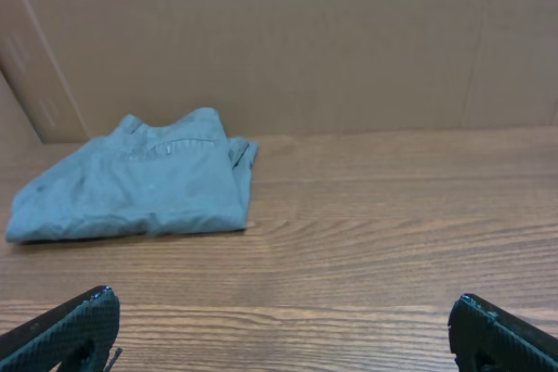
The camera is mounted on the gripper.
(1) How deep is the fabric @ (154, 181) relative to the fingertips, in the gripper's pointing direction (cm)? A rough figure will do. Leave out the unit.
Solution: 32
(2) How much lateral travel brings the tool tip in line with the fabric @ (154, 181) (cm)? A rough figure will do.
Solution: 16 to the left
